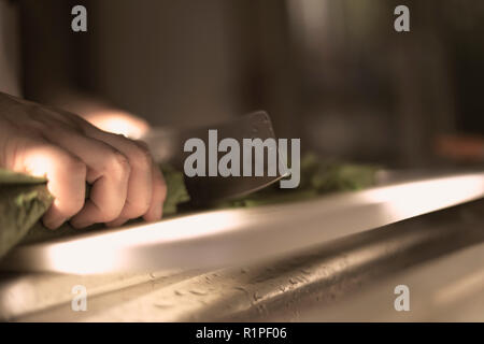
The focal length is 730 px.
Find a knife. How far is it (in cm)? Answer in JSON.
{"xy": [217, 184], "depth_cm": 64.3}
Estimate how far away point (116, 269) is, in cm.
46.4
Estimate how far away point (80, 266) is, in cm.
46.9
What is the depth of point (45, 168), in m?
0.510
